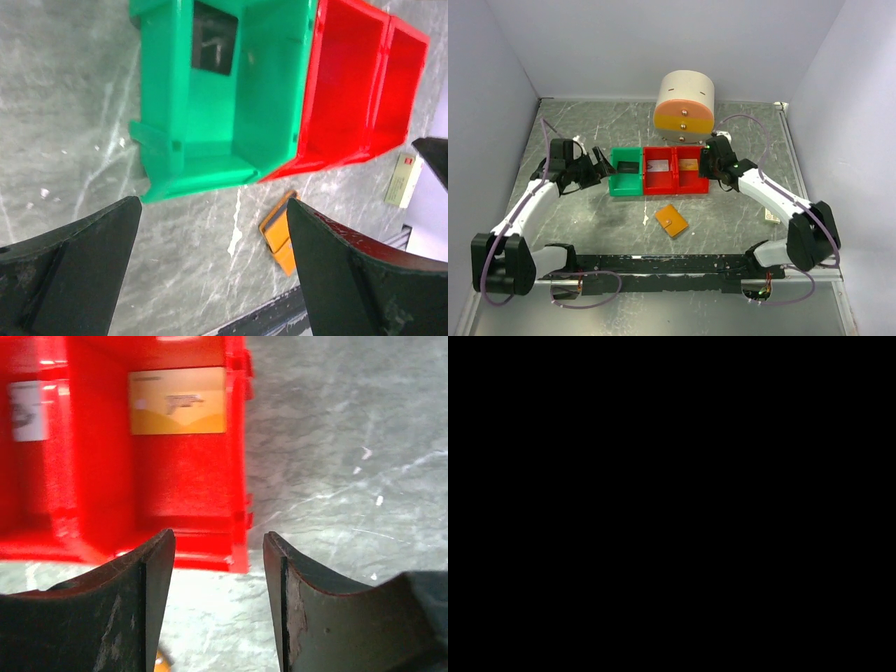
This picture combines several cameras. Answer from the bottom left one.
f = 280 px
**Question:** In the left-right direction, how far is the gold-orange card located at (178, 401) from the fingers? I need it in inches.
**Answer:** Left 1.6in

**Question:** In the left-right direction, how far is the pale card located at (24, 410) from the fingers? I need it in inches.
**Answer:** Left 7.5in

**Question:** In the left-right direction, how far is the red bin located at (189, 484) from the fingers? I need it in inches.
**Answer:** Left 1.3in

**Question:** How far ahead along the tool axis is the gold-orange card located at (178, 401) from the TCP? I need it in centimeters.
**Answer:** 13.7cm

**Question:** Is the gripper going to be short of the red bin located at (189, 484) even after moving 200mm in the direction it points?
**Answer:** No

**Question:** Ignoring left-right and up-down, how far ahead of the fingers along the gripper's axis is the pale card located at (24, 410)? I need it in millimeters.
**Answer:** 148mm

